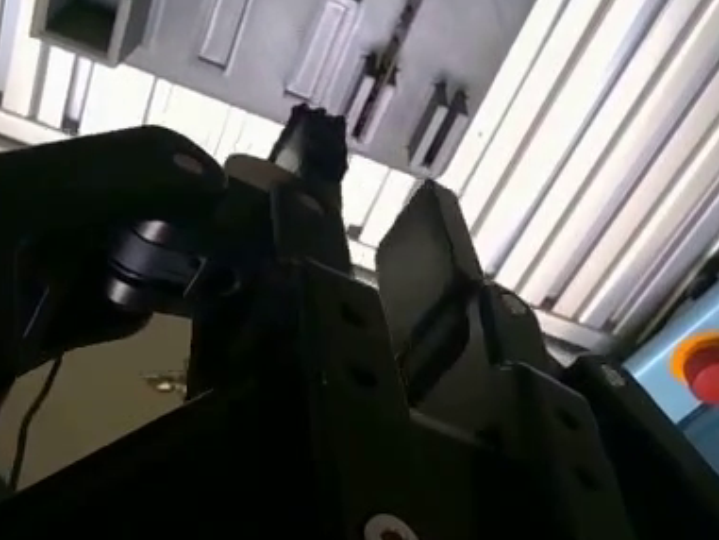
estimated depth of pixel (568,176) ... 38.1 cm
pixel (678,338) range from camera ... 38.7 cm
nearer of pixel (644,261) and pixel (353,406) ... Pixel (353,406)
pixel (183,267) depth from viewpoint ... 10.5 cm
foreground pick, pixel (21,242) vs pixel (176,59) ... Pixel (21,242)
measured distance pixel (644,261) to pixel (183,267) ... 35.3 cm
